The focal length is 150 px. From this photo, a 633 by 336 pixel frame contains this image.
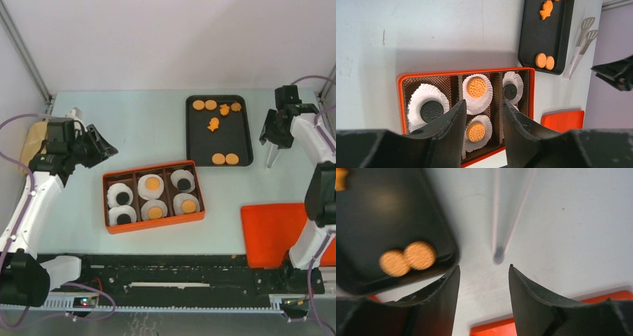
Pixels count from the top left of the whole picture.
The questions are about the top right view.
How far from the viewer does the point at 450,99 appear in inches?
12.76

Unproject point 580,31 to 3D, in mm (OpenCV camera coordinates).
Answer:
(401, -225, 630)

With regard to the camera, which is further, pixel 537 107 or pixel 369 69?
pixel 537 107

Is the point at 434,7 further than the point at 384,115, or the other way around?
the point at 434,7

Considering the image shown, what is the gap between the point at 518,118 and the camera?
94mm

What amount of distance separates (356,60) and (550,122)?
592 mm

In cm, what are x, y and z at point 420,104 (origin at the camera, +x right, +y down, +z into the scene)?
(-12.5, 3.8, 29.0)

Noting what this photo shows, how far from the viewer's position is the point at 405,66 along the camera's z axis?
278 millimetres

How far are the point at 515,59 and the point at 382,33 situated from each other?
0.322 meters

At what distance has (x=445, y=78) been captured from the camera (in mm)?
315

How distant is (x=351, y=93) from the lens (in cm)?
23.9

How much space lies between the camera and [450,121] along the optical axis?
8.9 cm

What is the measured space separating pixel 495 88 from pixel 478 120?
8.9 centimetres

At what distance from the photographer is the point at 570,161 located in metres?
0.036

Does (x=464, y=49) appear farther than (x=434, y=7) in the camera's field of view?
Yes

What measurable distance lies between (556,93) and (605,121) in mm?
369

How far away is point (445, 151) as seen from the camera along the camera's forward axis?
7.2cm

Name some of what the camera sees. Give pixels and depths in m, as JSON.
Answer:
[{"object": "orange cookie", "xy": [475, 131], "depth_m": 0.366}, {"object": "box", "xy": [462, 73], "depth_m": 0.287}]
